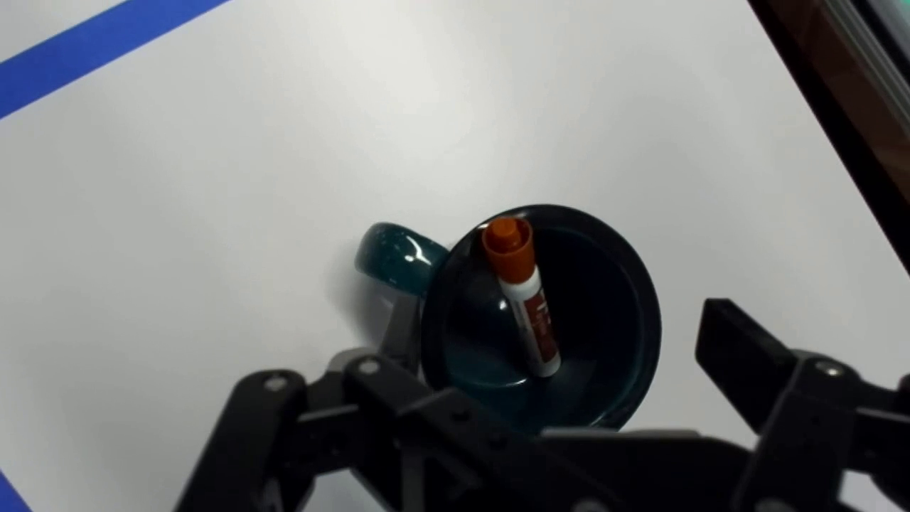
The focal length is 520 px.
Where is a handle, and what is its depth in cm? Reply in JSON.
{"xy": [399, 257], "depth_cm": 21.7}
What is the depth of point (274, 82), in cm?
27.6
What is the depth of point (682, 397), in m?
0.31
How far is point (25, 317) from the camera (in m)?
0.25
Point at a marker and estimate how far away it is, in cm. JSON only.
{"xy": [530, 305], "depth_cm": 21.8}
